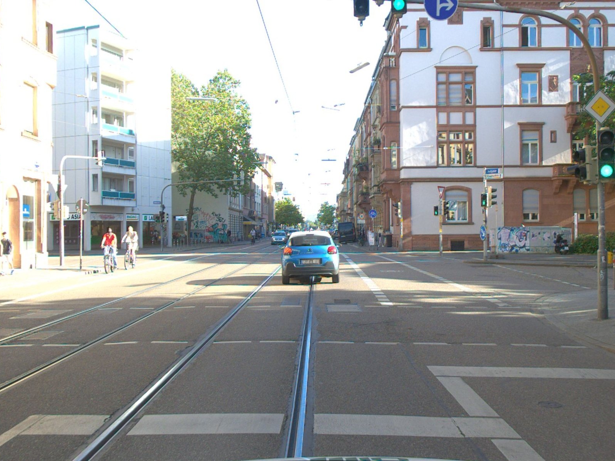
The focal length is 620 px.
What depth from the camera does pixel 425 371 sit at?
22.9ft

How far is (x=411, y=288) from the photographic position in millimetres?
16212

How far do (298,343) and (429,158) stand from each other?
3643 centimetres

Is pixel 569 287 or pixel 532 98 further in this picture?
pixel 532 98

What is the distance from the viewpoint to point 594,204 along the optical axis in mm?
43208

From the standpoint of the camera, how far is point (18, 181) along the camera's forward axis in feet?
79.1

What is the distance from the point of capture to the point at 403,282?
710 inches

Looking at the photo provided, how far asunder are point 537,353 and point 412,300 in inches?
221

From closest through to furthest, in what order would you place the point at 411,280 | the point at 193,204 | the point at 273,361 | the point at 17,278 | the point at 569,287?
1. the point at 273,361
2. the point at 569,287
3. the point at 411,280
4. the point at 17,278
5. the point at 193,204

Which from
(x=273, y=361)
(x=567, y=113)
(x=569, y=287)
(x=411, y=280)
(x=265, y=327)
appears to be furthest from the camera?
(x=567, y=113)

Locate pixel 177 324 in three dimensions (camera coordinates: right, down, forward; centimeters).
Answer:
(-218, 150, 1050)

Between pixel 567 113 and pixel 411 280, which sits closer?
pixel 411 280

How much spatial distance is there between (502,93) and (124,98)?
32.9 meters

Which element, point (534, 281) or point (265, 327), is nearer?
point (265, 327)

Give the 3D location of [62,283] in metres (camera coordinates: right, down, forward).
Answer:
(-7.83, 1.61, 20.13)

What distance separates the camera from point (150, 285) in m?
18.6

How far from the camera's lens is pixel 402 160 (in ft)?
144

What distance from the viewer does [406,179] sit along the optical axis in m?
43.2

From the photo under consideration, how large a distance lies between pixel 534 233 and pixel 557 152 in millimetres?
7255

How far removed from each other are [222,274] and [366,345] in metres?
14.4

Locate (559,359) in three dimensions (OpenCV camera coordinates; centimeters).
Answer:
(315, 153, 768)

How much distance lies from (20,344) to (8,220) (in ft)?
55.0

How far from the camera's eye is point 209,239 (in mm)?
69813
